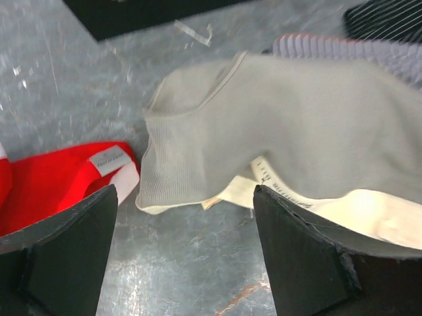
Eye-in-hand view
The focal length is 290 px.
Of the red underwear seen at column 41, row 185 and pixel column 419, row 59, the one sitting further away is the red underwear seen at column 41, row 185.
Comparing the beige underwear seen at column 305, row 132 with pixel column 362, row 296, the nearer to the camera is pixel column 362, row 296.
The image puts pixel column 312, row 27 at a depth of 0.316 m.
